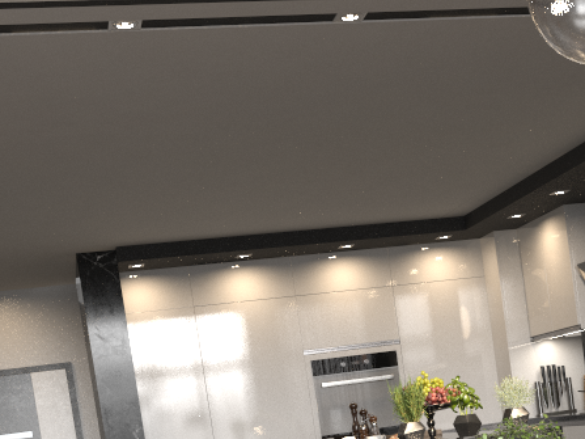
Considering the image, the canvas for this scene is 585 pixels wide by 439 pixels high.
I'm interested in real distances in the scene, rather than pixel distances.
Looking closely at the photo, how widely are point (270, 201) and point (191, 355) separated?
1.76m

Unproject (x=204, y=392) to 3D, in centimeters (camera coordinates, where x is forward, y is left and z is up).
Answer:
(826, 64, -121)

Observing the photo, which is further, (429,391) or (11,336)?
(11,336)

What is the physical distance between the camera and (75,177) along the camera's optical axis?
588 centimetres

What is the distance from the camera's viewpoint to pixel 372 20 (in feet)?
13.7

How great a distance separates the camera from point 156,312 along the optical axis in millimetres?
8310

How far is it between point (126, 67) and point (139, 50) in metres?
0.18

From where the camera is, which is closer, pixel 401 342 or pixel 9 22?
pixel 9 22

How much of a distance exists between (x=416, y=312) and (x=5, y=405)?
10.6ft

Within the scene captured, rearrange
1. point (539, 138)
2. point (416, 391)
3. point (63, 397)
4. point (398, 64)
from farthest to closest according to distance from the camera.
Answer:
point (63, 397) → point (539, 138) → point (416, 391) → point (398, 64)

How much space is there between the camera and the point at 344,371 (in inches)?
333

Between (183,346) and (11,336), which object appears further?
(11,336)

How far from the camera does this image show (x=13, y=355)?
9123 mm

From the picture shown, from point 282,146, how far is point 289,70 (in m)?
1.16

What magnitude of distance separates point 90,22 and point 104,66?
401 millimetres

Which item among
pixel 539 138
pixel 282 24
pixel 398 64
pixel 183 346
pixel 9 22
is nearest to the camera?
pixel 9 22

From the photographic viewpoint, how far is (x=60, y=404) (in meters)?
9.09

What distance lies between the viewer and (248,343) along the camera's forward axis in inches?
330

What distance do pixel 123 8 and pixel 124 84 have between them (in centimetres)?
75

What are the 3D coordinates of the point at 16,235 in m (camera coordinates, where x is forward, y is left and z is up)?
(7.11, 1.60, -0.12)

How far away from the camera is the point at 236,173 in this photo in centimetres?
620

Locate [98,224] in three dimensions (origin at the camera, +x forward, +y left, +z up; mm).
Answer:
(7099, 1129, -50)

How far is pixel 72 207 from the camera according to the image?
6.54 m
